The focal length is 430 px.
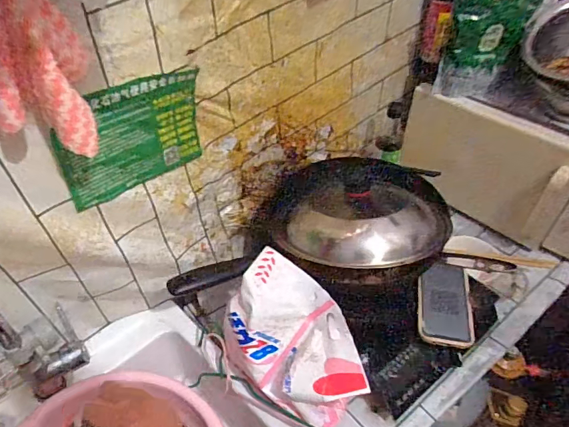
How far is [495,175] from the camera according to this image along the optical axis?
908 millimetres

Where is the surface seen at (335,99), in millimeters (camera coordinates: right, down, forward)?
(90, -212, 836)

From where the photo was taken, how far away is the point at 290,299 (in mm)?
581

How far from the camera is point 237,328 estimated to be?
0.592 meters

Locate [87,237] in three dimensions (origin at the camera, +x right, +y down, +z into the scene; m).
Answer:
(-0.277, 0.034, 0.569)

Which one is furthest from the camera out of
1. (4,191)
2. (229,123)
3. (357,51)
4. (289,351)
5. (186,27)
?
(357,51)

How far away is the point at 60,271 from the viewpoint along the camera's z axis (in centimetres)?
57.8

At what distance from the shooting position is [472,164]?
93.8cm

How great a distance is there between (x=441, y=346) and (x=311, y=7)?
0.565 meters

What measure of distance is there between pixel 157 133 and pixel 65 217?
0.168 m

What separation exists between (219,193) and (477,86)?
53.8 cm

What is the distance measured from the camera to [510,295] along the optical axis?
857mm

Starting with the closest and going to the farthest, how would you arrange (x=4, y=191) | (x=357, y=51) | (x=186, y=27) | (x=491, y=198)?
(x=4, y=191), (x=186, y=27), (x=357, y=51), (x=491, y=198)

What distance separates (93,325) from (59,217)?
9.96 inches

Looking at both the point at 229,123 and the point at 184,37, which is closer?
the point at 184,37

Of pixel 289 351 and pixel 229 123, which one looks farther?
pixel 229 123

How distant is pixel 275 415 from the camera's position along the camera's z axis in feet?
1.966

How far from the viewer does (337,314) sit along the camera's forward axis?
0.570 metres

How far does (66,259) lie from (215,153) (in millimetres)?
276

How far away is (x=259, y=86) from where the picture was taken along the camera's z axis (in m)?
0.684

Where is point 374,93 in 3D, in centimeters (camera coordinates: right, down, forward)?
(17.6, -24.1, 91.6)

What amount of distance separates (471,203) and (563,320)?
13.96 inches
